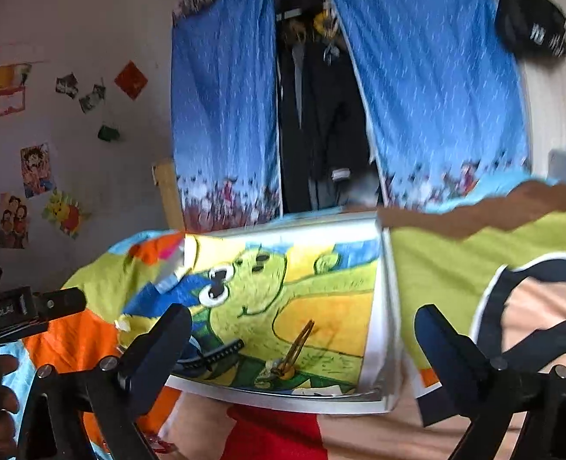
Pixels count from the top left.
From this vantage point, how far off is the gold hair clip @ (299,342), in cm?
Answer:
27.0 cm.
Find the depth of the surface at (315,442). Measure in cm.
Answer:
18.6 cm.
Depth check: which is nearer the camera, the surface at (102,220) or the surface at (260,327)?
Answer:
The surface at (260,327).
